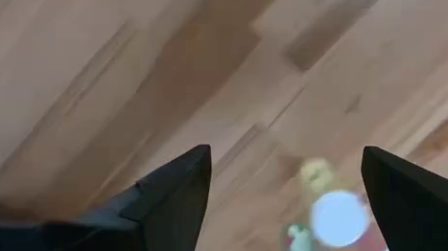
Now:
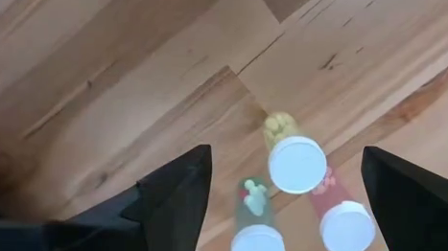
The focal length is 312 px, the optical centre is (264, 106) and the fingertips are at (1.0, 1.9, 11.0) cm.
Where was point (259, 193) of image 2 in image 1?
[303, 238]
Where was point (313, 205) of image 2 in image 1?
[358, 249]
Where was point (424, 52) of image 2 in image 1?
out of view
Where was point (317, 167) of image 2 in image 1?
[355, 208]
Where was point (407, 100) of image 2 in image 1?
[438, 129]
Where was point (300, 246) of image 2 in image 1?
out of view
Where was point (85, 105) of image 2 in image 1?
[133, 174]
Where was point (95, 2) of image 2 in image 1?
[132, 82]
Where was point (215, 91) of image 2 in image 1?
[249, 147]
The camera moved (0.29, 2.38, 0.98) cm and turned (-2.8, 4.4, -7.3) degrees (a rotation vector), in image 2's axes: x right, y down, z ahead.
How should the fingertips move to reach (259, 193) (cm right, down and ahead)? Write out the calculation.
Same point in image 1: (303, 238)
Lens distortion: small
Without the rotation = (303, 238) rotated by (2.8, -4.4, 7.3) degrees = (263, 222)
Shift in y = 222 - 193 = 29 px
Pixels from centre = 222 - 106 = 116 px
Depth = (focal length * move down - pixels from centre * move ahead) / shift = (312 * 2.38 - 116 * 0.98) / 29 = (742.56 - 113.68) / 29 = 628.88 / 29 = 21.7 cm
Right of the camera = (x - centre x) * depth / focal length = (259 - 264) * 21.7 / 312 = -0.3 cm
Down from the camera = (y - centre y) * depth / focal length = (193 - 106) * 21.7 / 312 = 6.1 cm
Offset = (right, down, depth) - fingertips = (-0.3, 6.1, 21.7) - (1.0, 1.9, 11.0) = (-1.3, 4.2, 10.7) cm
If I closed now, would that point be between the fingertips? no
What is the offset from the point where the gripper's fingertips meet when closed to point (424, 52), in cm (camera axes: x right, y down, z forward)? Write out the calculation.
Same point in image 1: out of view, so can't triangulate
Depth ≈ 20.5 cm
Right of the camera = (x - centre x) * depth / focal length = (424 - 264) * 20.5 / 312 = 10.5 cm
Down from the camera = (y - centre y) * depth / focal length = (52 - 106) * 20.5 / 312 = -3.5 cm
Offset = (right, down, depth) - fingertips = (10.5, -3.5, 20.5) - (1.0, 1.9, 11.0) = (9.5, -5.4, 9.5) cm
If I closed now, would that point be between the fingertips? no
